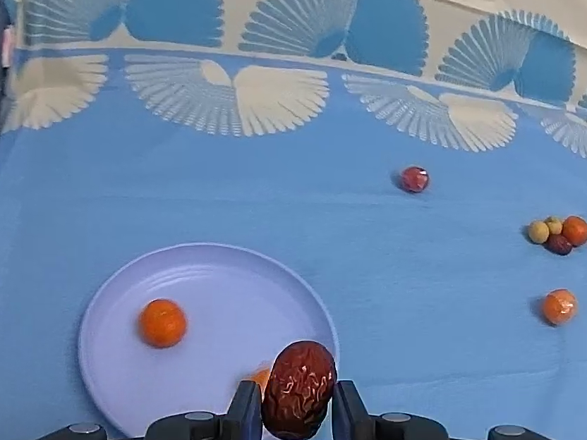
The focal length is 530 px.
[request] Looking at the mandarin at (164,322), how wide is it?
A: 8.8 centimeters
B: 4.0 centimeters
[reply] B
[request] need distance the pale purple plate at (118,352) to the wrapped orange fruit at (559,307)
A: 22.9 centimeters
B: 74.7 centimeters
C: 41.3 centimeters
[reply] C
[request] Find which of the wrinkled red date at (299,391) and the wrapped orange fruit at (559,307) lies farther from the camera.
A: the wrinkled red date
B: the wrapped orange fruit
[reply] B
[request] Camera distance of the lone red fruit at (414,180)?
A: 107.2 centimeters
B: 58.4 centimeters
C: 196.8 centimeters
D: 361.1 centimeters
[reply] B
